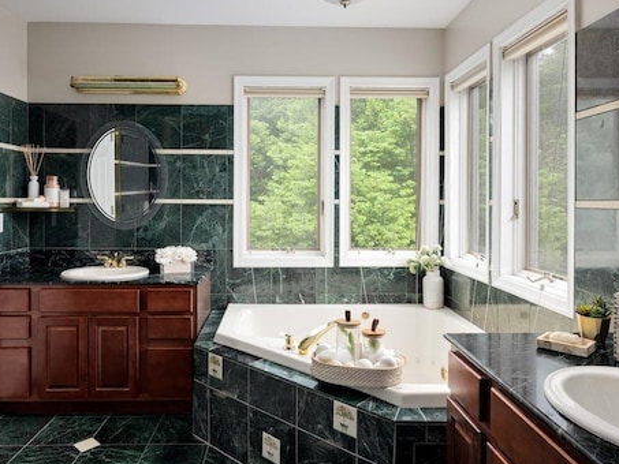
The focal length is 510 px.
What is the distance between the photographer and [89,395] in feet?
10.1

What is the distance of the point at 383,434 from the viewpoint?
6.49 feet

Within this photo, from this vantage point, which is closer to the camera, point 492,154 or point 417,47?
point 492,154

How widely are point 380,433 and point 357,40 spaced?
8.78ft

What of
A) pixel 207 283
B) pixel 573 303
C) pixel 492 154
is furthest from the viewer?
pixel 207 283

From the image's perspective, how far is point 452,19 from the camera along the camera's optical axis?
135 inches

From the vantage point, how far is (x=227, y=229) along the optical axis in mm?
3635

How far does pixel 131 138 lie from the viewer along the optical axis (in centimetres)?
360

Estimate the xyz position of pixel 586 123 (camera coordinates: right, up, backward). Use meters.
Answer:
(1.06, 0.42, -1.96)

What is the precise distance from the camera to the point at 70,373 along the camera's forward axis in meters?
3.08

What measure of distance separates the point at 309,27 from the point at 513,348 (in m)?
2.72

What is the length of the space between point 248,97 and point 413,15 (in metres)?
1.26

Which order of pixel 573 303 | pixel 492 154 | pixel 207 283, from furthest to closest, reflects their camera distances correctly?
1. pixel 207 283
2. pixel 492 154
3. pixel 573 303

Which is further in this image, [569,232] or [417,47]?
[417,47]

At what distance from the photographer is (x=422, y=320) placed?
3.49 meters

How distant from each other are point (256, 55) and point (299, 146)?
2.34 ft

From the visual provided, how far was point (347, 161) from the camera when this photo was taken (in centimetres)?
361

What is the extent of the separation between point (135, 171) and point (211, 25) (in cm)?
116

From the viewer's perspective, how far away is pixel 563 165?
2.40 meters

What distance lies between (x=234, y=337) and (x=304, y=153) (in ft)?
5.03

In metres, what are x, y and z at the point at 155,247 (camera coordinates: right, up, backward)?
(-1.09, -0.11, -3.64)

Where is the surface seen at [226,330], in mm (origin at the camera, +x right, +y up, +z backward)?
(-471, -557, -2917)

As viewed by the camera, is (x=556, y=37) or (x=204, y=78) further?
(x=204, y=78)
